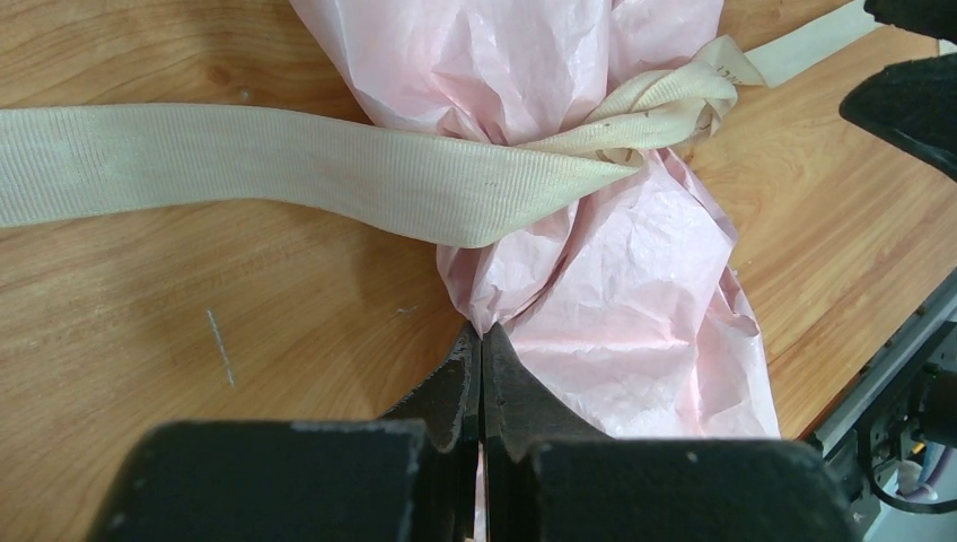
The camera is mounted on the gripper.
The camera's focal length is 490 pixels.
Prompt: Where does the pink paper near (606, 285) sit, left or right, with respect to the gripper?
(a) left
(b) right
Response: b

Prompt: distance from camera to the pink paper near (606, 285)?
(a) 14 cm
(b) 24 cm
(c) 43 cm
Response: a

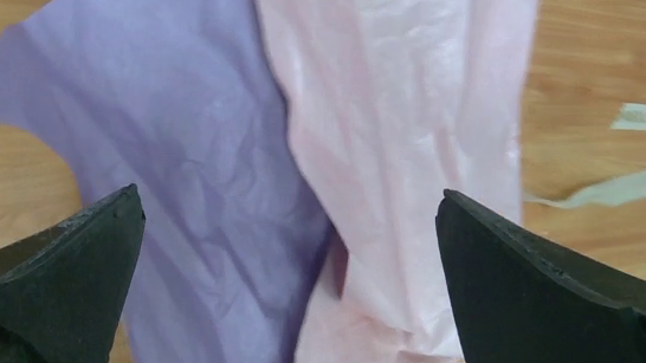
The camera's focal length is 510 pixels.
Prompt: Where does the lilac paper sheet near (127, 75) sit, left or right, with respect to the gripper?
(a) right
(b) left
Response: b

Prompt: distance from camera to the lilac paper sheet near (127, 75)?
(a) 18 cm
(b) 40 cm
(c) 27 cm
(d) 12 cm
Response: c

